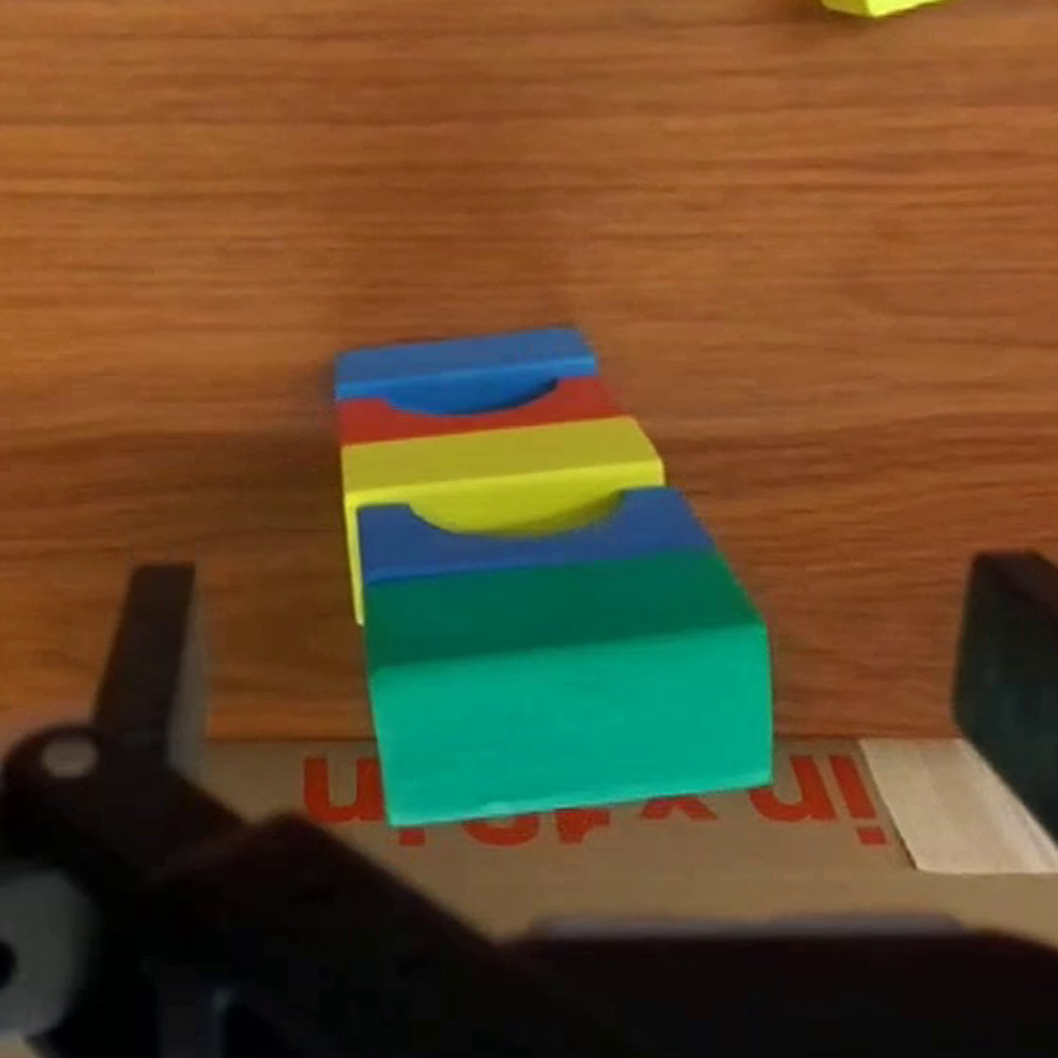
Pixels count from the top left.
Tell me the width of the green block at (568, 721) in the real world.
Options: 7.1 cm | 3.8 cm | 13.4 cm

3.8 cm

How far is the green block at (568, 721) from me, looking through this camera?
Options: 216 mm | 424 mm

216 mm

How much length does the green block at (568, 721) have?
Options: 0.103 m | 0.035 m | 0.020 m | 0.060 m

0.060 m

